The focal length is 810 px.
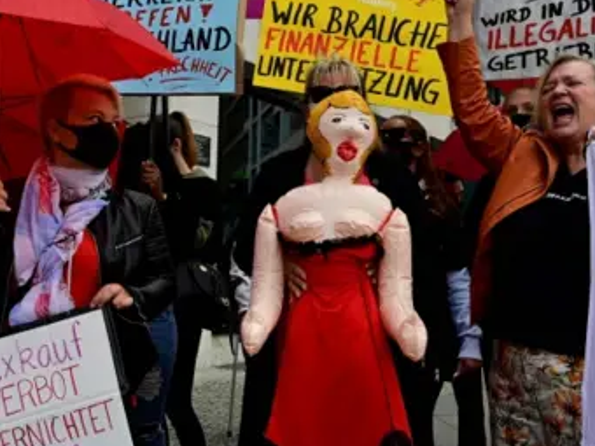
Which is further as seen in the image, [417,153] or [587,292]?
[417,153]

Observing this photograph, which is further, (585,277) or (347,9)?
(347,9)

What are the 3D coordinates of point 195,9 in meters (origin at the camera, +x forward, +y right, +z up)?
(4.52, -0.57, 1.19)

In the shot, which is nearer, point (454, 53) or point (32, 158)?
point (454, 53)

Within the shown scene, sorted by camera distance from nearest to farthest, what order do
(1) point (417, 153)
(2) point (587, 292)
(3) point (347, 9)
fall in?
(2) point (587, 292)
(1) point (417, 153)
(3) point (347, 9)

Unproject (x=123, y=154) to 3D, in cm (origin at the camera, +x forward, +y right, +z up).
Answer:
(358, -77, 30)

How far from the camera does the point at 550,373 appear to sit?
2444mm

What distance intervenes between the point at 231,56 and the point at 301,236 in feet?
7.00

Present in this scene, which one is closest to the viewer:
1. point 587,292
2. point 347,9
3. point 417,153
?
point 587,292

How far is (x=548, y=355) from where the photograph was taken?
2.46 m

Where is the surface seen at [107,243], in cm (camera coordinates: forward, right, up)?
(259, -61, -7)

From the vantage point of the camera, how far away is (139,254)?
2655 millimetres

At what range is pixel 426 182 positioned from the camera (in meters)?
3.72

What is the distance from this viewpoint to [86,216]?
2.54 m

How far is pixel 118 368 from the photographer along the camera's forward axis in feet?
7.86

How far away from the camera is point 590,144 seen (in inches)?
91.8

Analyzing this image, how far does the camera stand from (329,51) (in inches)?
220

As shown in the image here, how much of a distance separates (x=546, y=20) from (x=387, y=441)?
279 centimetres

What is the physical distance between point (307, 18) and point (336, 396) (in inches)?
136

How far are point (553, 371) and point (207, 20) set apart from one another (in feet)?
9.45

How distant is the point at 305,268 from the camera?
2.59 metres

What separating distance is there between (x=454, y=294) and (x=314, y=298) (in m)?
1.54

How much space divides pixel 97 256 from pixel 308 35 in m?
3.23
